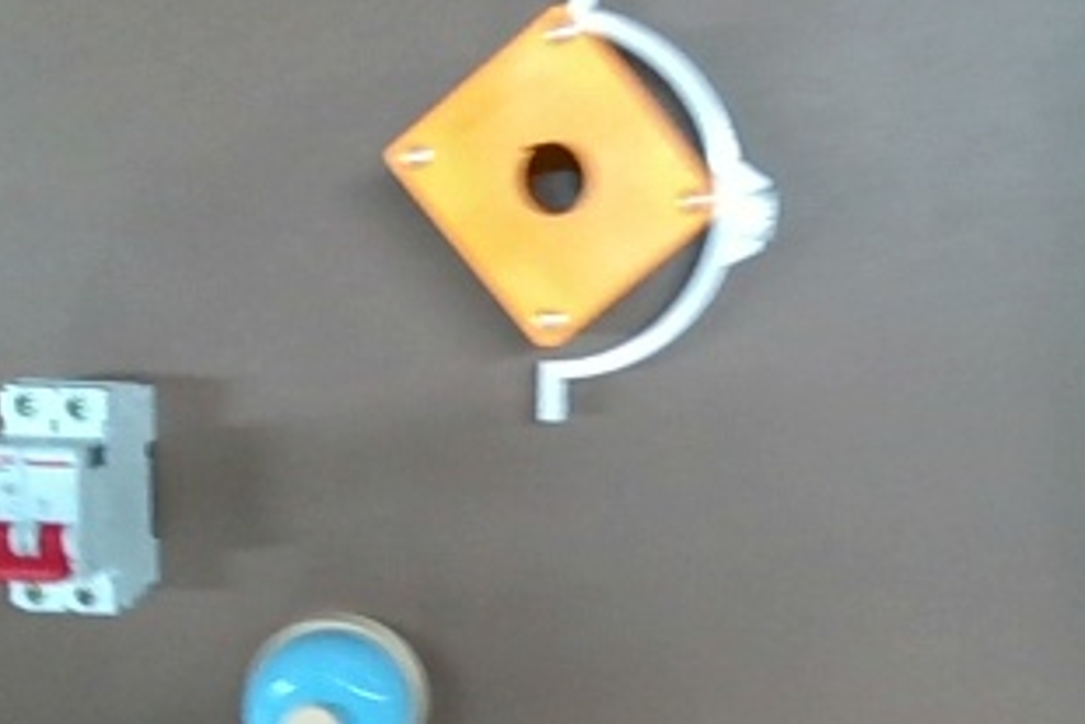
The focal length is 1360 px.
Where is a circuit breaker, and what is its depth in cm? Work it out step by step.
Location: (64, 473)
Edge pixels: (60, 378), (64, 609)
Size in pixels = √((64 - 60)² + (609 - 378)²) = 231 px
Actual size ≈ 7.8 cm
Distance = focal length × actual size / size in pixels = 1360 × 7.8 / 231 = 45.9 cm
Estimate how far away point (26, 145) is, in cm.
47.3
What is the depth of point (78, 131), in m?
0.472
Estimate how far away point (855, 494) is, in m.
0.491
